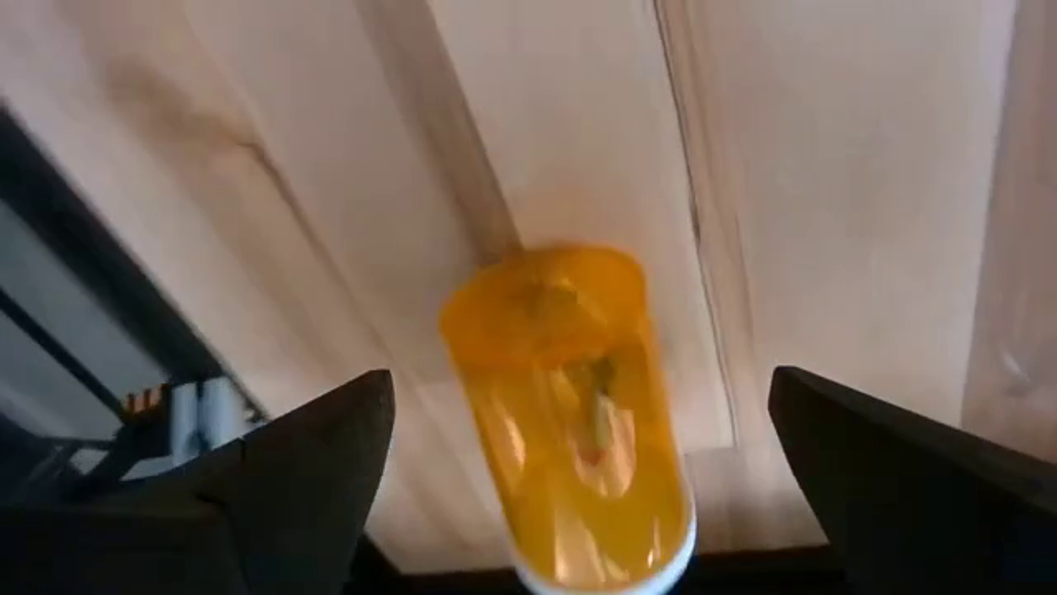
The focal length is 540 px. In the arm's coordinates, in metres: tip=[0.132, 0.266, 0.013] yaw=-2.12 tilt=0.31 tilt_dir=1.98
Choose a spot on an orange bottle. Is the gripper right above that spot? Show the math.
Orange bottle: at (568, 420)
Spot straight below the gripper: (592, 387)
Offset right in the image ~ -0.004 m
Offset up in the image ~ -0.001 m
Image right, in the arm's axes = (cos(yaw), sin(yaw)) = (cos(-2.12), sin(-2.12)) = (-0.522, -0.853)
Image up, in the arm's axes = (-sin(yaw), cos(yaw)) = (0.853, -0.522)
Move = offset right * image right + offset up * image up = -0.004 * (-0.522, -0.853) + (-0.001) * (0.853, -0.522) = (0.001, 0.004) m
Target = tip + move = (0.132, 0.266) + (0.001, 0.004) = (0.133, 0.270) m
Distance to move = sqrt(0.001**2 + 0.004**2) = 0.004 m
Lined up (within 0.02 m)? 0.004 < 0.02, so yes
